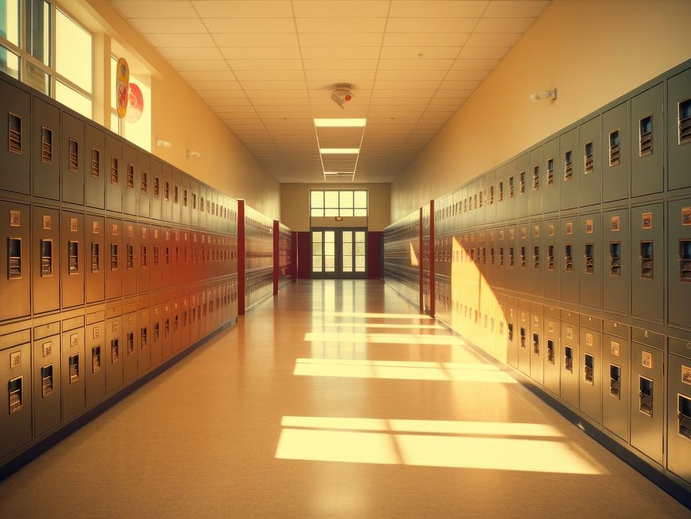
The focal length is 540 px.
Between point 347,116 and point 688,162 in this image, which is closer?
point 688,162

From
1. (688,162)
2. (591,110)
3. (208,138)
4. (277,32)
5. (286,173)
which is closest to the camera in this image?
(688,162)

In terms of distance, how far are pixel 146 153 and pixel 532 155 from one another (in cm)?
403

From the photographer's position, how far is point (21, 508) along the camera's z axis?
9.43 feet

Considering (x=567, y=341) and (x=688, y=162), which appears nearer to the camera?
(x=688, y=162)

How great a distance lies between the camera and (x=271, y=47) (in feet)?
27.1

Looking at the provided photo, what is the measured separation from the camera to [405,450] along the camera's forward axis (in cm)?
379

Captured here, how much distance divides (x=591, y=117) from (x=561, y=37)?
297 centimetres

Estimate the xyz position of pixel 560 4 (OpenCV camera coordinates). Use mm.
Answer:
(2565, -3049, 6478)

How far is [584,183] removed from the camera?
4269 millimetres

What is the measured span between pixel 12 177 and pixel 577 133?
408 centimetres

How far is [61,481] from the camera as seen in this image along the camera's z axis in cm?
324

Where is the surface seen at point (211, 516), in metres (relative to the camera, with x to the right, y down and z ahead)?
(-0.70, 1.33, 2.80)

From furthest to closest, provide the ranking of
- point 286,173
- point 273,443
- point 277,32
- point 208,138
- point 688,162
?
1. point 286,173
2. point 208,138
3. point 277,32
4. point 273,443
5. point 688,162

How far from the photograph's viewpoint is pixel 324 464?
3.52 metres

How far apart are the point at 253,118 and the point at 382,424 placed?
9.96 meters

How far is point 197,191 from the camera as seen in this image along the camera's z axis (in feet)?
26.2

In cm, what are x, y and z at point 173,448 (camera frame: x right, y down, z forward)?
(-121, 133, 380)

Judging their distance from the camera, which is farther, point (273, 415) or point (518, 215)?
point (518, 215)

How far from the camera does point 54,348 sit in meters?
3.79

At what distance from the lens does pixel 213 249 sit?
922 cm

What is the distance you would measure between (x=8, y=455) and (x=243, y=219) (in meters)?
9.15

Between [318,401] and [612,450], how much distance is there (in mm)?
2472
